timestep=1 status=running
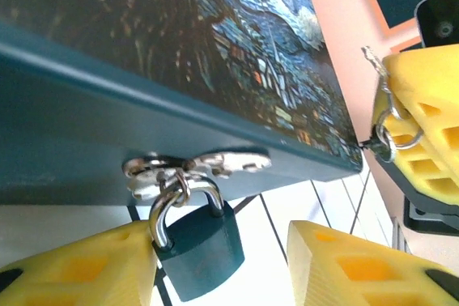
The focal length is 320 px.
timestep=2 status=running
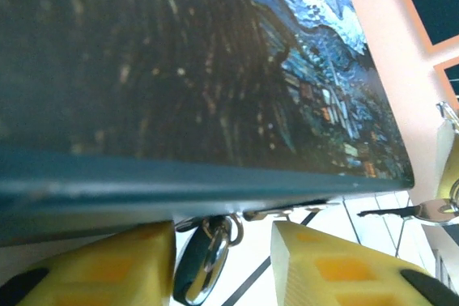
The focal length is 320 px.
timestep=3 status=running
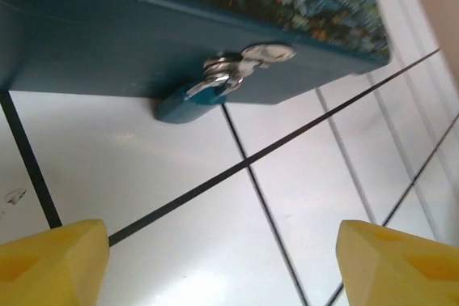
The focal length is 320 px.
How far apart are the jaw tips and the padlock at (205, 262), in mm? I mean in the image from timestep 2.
9 mm
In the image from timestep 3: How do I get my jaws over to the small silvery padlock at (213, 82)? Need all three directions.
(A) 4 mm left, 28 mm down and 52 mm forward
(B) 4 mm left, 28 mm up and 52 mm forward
(B)
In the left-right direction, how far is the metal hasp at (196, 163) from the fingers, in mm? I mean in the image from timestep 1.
6 mm left
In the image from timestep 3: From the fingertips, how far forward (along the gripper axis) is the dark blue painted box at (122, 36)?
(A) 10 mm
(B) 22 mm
(B)
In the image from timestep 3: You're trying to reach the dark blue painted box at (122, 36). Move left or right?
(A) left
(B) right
(A)
